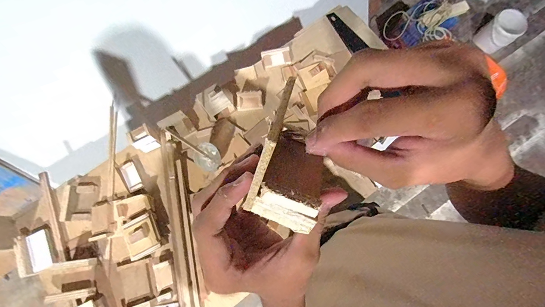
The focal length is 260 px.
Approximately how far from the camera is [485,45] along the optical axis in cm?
167.5

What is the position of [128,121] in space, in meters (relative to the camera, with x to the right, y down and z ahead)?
(-0.662, -0.148, 1.195)

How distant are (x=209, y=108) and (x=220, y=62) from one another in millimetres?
601

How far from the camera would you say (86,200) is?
0.697m

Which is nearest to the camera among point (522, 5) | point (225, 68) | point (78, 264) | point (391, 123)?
point (391, 123)

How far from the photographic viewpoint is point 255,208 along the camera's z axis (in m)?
0.168

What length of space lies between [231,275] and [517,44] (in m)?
2.071

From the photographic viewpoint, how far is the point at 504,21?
1.480 meters

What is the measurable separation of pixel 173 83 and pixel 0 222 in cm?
77.7

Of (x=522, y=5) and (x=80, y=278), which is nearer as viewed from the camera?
(x=80, y=278)

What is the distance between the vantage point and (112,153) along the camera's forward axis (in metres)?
0.764

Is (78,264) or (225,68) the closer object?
(78,264)

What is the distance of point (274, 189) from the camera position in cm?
15.5

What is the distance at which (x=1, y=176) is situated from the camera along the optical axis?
3.537ft

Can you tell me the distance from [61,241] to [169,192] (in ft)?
0.986

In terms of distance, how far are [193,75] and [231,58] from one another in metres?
0.197

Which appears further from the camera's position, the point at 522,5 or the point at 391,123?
the point at 522,5

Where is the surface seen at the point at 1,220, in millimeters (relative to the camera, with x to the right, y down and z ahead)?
(-691, 171, 664)

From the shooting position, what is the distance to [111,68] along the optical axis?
1064mm

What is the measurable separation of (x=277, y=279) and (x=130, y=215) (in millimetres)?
629

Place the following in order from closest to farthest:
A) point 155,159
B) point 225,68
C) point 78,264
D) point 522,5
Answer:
point 78,264, point 155,159, point 225,68, point 522,5

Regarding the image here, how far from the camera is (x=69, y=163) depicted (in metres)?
1.138

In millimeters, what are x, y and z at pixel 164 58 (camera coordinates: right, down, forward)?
(-470, -413, 1138)
